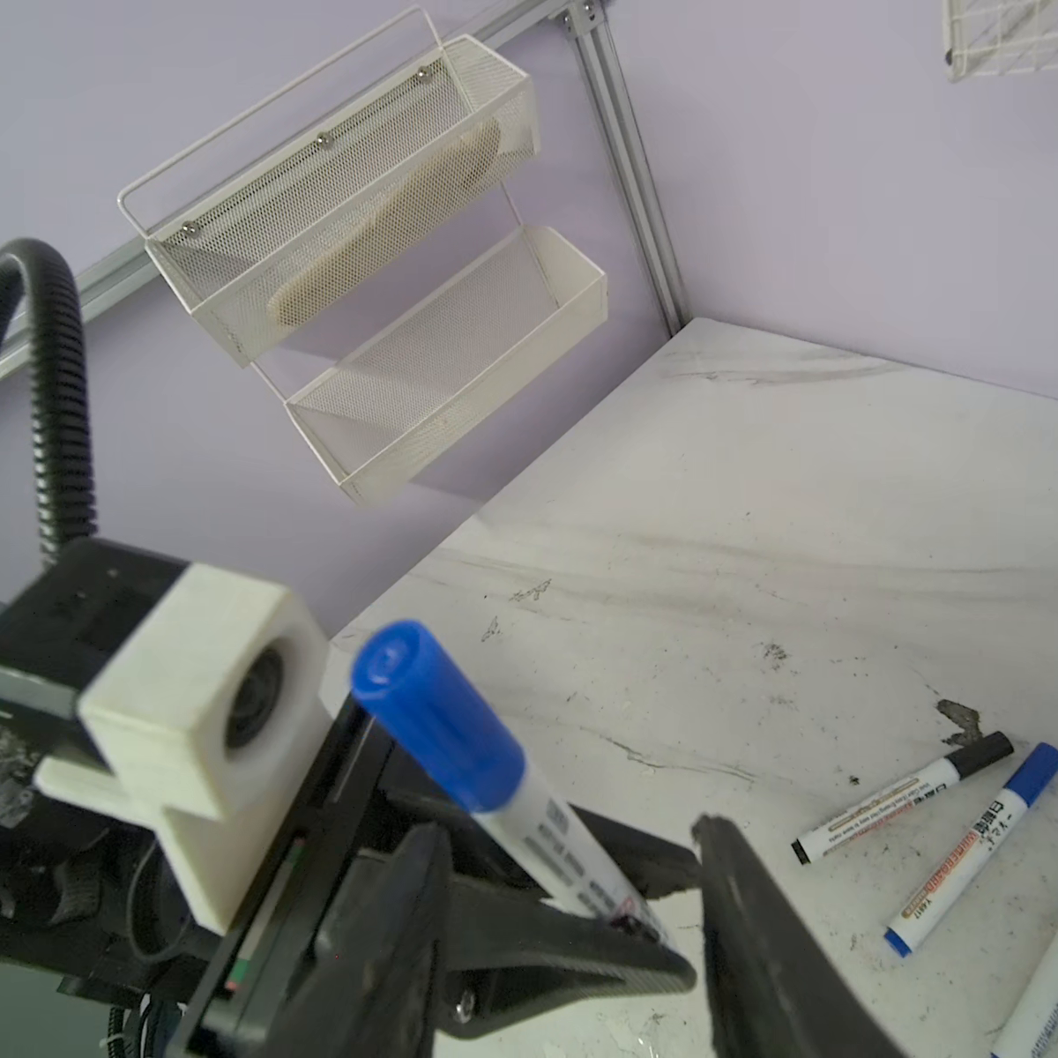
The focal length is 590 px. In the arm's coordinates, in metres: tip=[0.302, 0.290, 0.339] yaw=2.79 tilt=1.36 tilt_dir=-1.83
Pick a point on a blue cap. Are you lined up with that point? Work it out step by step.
Blue cap: pixel (413, 689)
Where the gripper would land if lowered straight down: (665, 961)
Offset right in the image: about -0.008 m
Offset up in the image: about 0.010 m
Image right, in the arm's axes = (cos(yaw), sin(yaw)) = (cos(2.79), sin(2.79)) = (-0.939, 0.344)
Image up, in the arm's axes = (-sin(yaw), cos(yaw)) = (-0.344, -0.939)
Move = offset right * image right + offset up * image up = -0.008 * (-0.939, 0.344) + 0.010 * (-0.344, -0.939) = (0.004, -0.012) m
New position = tip + move = (0.302, 0.290) + (0.004, -0.012) = (0.306, 0.278) m
Length of the move = sqrt(0.004^2 + (-0.012)^2) = 0.013 m
Lined up (within 0.02 m)? 0.013 < 0.02, so yes
